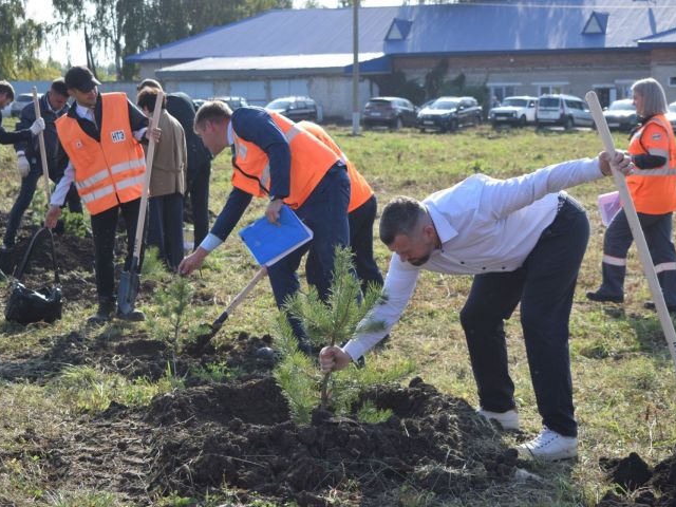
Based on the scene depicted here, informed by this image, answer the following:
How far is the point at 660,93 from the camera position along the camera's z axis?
24.6ft

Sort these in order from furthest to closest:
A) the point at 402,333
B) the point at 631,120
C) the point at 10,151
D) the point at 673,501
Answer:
1. the point at 631,120
2. the point at 10,151
3. the point at 402,333
4. the point at 673,501

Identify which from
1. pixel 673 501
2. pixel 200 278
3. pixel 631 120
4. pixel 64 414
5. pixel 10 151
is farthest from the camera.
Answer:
pixel 631 120

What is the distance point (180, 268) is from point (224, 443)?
5.67ft

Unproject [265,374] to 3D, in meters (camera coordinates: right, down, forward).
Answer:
(-0.43, 0.72, 5.71)

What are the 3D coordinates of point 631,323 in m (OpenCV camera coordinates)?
(2.21, 0.53, 7.32)

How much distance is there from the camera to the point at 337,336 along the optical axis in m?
4.38

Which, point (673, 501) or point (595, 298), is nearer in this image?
point (673, 501)

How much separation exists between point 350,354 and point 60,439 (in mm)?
1516

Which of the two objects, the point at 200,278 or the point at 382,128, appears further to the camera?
the point at 382,128

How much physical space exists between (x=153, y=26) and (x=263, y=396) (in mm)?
60202

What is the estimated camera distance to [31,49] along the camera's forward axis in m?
56.5

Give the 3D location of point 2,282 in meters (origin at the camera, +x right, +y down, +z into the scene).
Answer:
(-3.04, 0.26, 8.72)

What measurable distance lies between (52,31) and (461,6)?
2498 centimetres

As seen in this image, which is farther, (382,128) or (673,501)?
(382,128)

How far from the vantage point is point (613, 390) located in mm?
5733

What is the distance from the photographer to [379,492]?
13.5ft

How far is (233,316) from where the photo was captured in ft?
25.0

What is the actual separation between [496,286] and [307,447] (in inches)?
48.8

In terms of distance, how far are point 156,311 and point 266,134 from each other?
2483 millimetres

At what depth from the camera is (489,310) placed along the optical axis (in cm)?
478

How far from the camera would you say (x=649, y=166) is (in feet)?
24.2

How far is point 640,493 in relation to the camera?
4.05m
